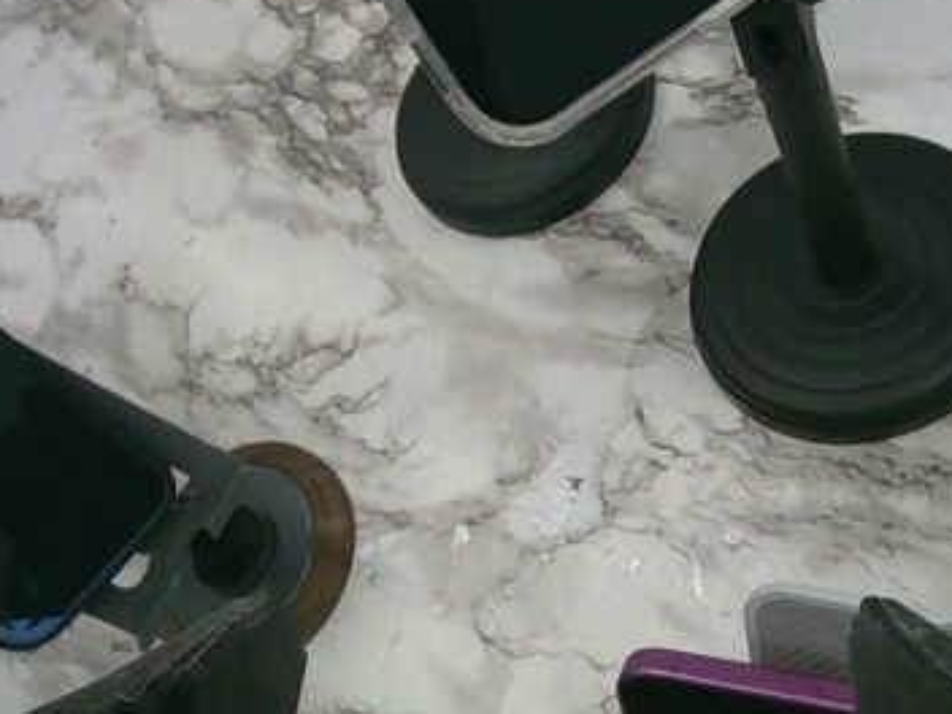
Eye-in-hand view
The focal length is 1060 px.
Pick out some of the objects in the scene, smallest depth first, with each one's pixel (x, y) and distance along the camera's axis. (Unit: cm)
1. black phone holder: [274, 520]; 40.7 cm
2. black round-base stand: [474, 185]; 41.9 cm

